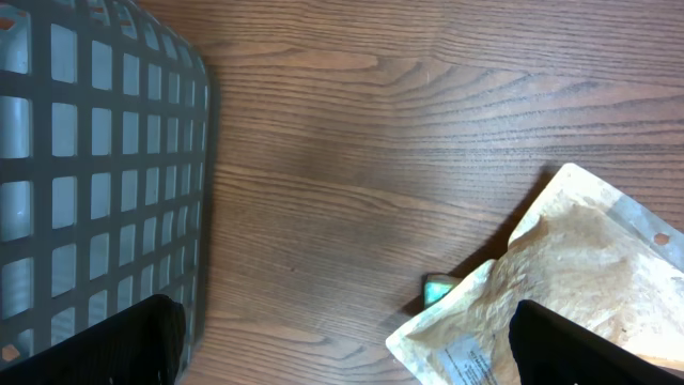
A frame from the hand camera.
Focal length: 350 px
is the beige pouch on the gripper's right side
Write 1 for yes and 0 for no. 1
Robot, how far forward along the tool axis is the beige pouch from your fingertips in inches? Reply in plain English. Estimated 4.7 in.
